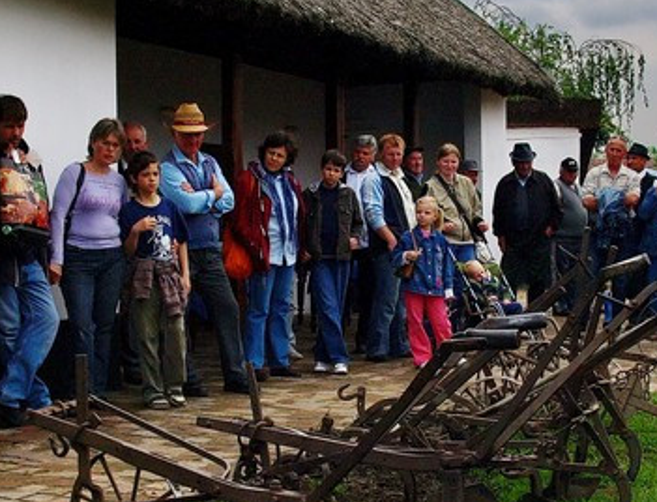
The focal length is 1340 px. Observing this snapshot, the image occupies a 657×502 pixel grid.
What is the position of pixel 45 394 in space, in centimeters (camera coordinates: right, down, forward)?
(-163, 82, 770)

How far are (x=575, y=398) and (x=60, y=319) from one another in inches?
170

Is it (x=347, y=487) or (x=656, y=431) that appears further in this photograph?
(x=656, y=431)

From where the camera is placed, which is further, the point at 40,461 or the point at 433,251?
the point at 433,251

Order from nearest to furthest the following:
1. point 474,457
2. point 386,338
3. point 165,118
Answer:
point 474,457, point 386,338, point 165,118

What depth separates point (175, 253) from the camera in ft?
27.4

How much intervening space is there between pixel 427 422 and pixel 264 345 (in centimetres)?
444

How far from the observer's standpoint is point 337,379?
376 inches

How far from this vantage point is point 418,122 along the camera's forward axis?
1594 cm

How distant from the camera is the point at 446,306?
9865 mm

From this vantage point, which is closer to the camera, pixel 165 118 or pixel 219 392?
pixel 219 392

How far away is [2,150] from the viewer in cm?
746

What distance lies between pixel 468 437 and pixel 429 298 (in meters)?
4.08

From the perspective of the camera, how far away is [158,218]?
830 cm

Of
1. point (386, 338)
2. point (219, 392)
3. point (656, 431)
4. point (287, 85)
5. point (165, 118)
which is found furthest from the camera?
point (287, 85)

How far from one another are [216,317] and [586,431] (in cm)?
393

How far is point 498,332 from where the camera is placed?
12.1 ft

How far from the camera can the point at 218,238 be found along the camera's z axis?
29.5 ft

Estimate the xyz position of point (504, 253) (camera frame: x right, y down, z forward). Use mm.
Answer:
(1714, 28, 13005)

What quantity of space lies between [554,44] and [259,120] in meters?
10.6

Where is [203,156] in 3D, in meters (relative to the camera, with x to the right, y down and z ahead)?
(-0.85, -0.64, 9.10)

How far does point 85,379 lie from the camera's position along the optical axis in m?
4.23

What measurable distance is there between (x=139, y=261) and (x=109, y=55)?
1.78 meters
